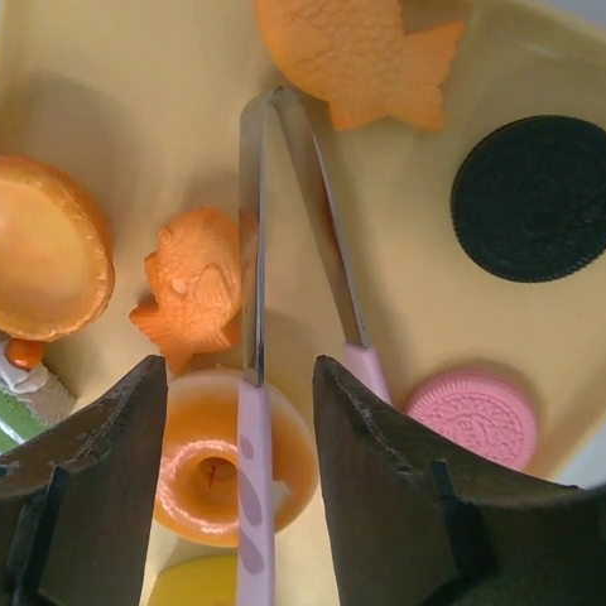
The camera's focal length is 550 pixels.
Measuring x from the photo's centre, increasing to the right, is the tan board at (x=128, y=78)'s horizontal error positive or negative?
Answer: negative
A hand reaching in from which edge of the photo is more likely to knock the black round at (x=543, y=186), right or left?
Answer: right
